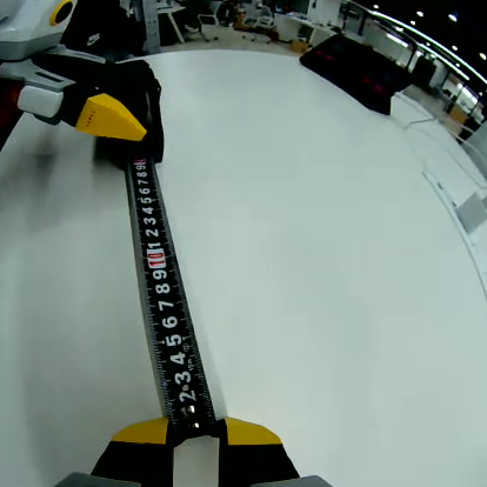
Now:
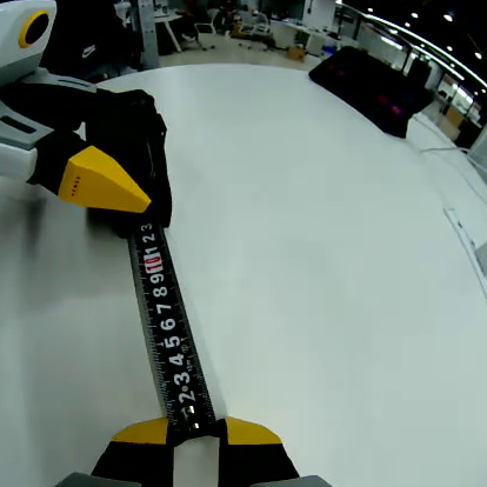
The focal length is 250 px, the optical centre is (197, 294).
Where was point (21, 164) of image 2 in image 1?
[51, 102]
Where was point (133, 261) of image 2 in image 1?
[131, 186]
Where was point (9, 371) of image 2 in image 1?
[9, 286]
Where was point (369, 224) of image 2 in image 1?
[344, 171]
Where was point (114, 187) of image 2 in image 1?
[120, 119]
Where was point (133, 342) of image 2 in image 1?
[125, 249]
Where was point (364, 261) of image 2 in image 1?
[337, 197]
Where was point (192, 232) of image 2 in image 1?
[182, 169]
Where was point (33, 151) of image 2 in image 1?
[60, 93]
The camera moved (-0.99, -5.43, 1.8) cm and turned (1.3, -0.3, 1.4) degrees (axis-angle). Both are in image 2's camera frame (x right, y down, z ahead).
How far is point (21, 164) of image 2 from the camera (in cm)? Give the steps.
Match in image 1: (51, 102)
Lens distortion: too large to triangulate
Estimated depth ~ 9.4 cm
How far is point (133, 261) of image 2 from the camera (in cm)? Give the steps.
Match in image 1: (131, 186)
Lens distortion: too large to triangulate
Estimated depth ~ 15.2 cm
